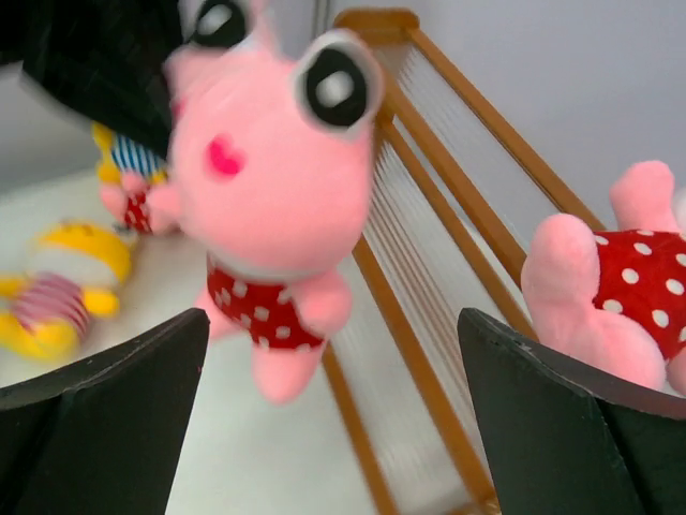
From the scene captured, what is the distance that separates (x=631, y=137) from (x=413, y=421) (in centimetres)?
43.5

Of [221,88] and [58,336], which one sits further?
[58,336]

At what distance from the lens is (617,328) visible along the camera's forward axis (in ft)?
0.67

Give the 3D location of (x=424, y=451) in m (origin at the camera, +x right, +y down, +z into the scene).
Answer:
(0.097, 0.223, 0.491)

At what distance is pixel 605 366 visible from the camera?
0.20 meters

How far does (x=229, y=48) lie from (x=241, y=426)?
40.8 centimetres

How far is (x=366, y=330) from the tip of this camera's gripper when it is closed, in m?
0.43

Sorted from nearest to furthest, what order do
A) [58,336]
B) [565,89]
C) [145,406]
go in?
1. [145,406]
2. [58,336]
3. [565,89]

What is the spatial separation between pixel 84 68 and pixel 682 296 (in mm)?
308

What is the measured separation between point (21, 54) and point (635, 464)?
0.787ft

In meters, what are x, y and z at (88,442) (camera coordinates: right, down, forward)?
(-0.048, 0.034, 0.078)

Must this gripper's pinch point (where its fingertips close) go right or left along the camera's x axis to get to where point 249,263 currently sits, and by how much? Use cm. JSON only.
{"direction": "left", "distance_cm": 3.5}

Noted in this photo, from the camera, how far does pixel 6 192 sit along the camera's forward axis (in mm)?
601

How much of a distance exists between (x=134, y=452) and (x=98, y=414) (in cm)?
2.0

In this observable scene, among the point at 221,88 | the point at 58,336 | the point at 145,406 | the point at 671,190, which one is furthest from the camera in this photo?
the point at 58,336

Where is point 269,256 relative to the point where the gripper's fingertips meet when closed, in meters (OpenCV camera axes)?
(-0.026, -0.022, 0.024)

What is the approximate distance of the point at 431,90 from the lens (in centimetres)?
48.6

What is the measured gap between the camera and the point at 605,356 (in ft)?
0.66

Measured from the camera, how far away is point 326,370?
0.52 meters

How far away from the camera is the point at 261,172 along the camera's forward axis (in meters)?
0.16

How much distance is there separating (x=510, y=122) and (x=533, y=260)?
1.510ft

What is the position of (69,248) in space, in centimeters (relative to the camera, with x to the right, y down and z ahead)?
(-31.6, -1.5, 48.0)

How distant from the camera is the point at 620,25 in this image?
471mm

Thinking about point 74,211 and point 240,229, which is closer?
point 240,229

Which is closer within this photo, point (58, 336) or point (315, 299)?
point (315, 299)

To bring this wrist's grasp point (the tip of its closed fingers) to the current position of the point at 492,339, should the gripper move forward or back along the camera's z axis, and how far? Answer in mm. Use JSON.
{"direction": "back", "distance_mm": 30}

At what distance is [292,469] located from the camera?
0.45 meters
